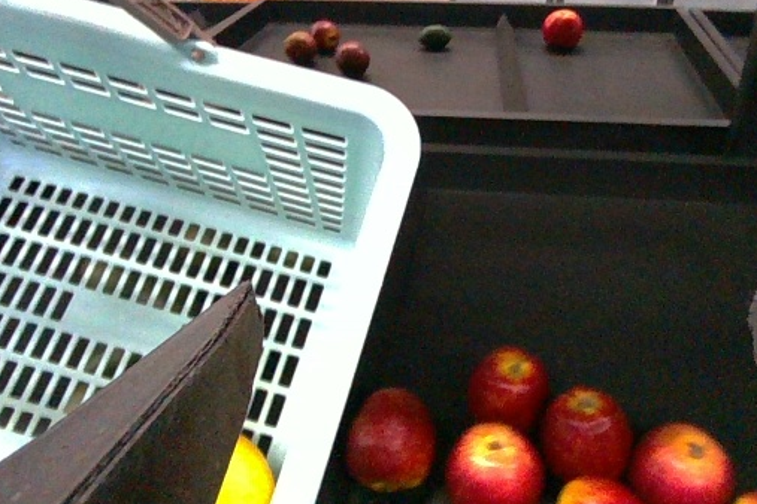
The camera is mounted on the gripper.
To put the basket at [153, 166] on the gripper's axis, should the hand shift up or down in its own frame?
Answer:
Down.
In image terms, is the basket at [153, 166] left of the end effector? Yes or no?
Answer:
Yes.
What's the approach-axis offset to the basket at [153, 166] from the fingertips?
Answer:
About 30.2 cm.
